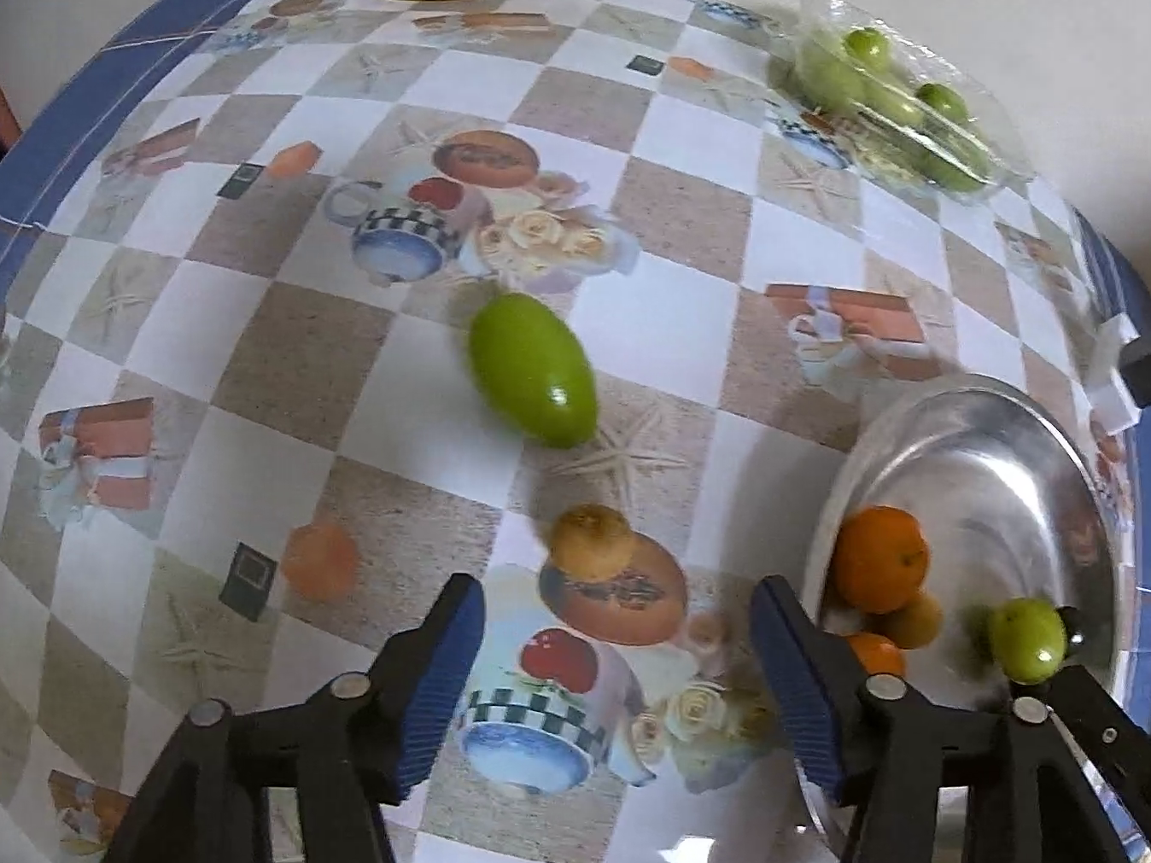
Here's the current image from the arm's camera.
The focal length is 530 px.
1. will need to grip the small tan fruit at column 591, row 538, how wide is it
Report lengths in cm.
2.8 cm
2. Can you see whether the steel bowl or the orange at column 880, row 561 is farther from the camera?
the steel bowl
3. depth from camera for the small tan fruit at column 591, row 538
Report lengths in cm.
16.0 cm
